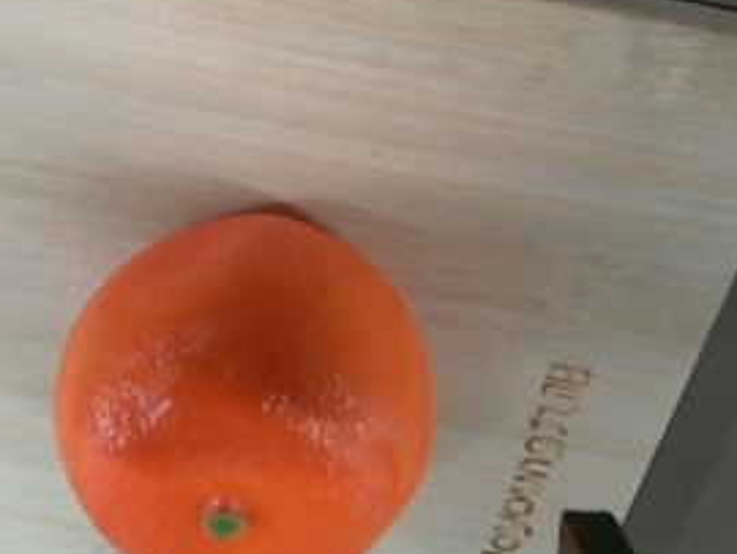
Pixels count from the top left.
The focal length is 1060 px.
What distance separates the orange at pixel (244, 402) from the camera?
18.8 centimetres from the camera.
What's the camera depth reading for point (626, 20)?
Point (626, 20) sits about 19.8 centimetres away.
Which lies at the greater depth: point (716, 307) or point (301, 421)?
Point (716, 307).
Which one is farther, camera-wise: point (555, 375) or point (514, 129)?
Looks like point (555, 375).
Find the distance between point (301, 421) and the orange at pixel (244, 402).
That's roughly 1.1 centimetres.
Find the distance between point (500, 214) and the camera.
It's about 22.3 centimetres away.
Less than 10 centimetres from the camera: is that where point (124, 290) is? Write 1 for yes and 0 for no.
0
